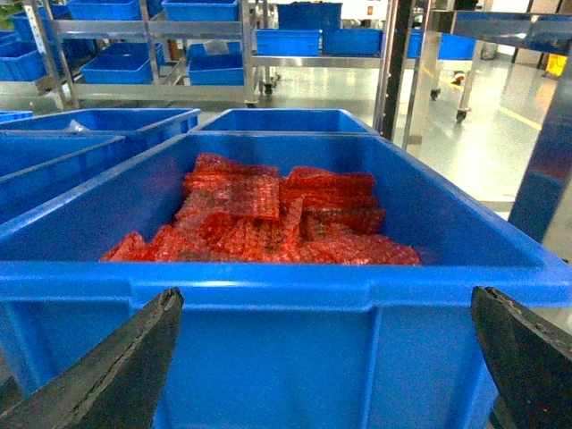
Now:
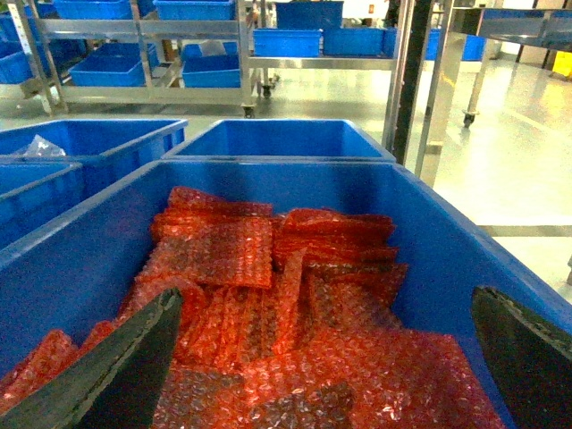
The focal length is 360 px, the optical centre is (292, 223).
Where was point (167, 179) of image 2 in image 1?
[193, 147]
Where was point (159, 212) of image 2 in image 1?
[189, 172]
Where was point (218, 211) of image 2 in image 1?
[235, 172]
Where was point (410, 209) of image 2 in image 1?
[387, 166]
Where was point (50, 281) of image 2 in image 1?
[127, 199]
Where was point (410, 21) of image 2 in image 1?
[394, 21]
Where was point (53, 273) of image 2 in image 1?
[128, 194]
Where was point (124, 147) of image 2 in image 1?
[154, 126]
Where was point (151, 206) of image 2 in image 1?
[182, 167]
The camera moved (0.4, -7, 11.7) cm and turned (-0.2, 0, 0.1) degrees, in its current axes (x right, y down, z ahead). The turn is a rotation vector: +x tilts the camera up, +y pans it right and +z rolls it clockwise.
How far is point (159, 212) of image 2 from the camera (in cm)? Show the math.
Same point in image 1: (189, 172)
Lens distortion: small
With the camera's turn undone = (189, 172) rotated by (0.2, 0, -0.1) degrees = (189, 171)
Parallax in y = 171 - 212 = -41 px
Pixels from centre = 171 - 223 = -52 px
Depth = (focal length × move down - pixels from centre × move ahead) / parallax = (360 × (-7) - (-52) × 11.7) / (-41) = (-2520 - (-608.4)) / (-41) = -1911.6 / (-41) = 46.6 cm
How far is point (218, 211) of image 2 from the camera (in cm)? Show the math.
Same point in image 1: (235, 172)
Lens distortion: small
With the camera's turn undone = (235, 172) rotated by (0.2, 0, -0.1) degrees = (235, 171)
Parallax in y = 171 - 211 = -40 px
Pixels from centre = 171 - 223 = -52 px
Depth = (focal length × move down - pixels from centre × move ahead) / parallax = (360 × (-7) - (-52) × 11.7) / (-40) = (-2520 - (-608.4)) / (-40) = -1911.6 / (-40) = 47.8 cm
